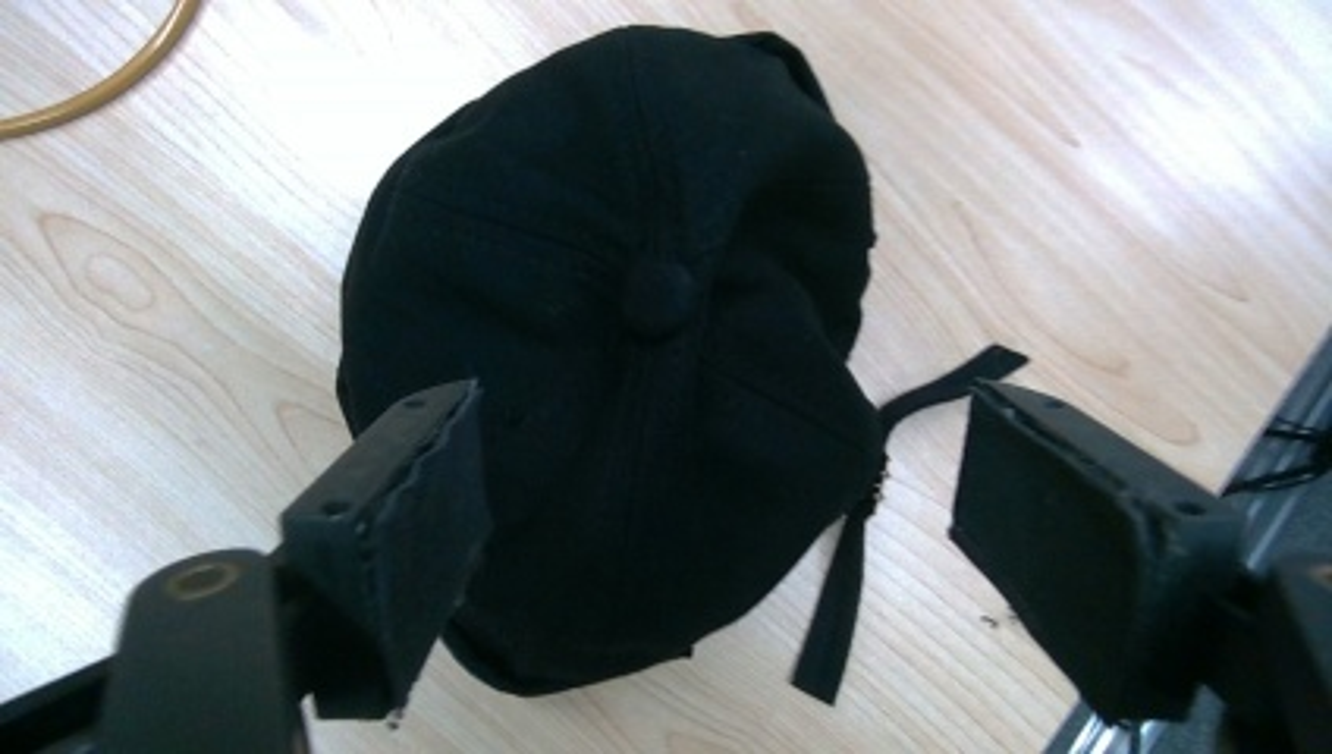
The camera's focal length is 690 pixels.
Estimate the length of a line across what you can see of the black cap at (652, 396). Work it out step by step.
Actual size ≈ 14.7 cm
Edge pixels: (511, 80), (747, 608)
Apparent size = √((747 - 511)² + (608 - 80)²) = 578 px
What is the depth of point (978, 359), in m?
0.268
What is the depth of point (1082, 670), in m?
0.074
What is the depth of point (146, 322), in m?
0.226
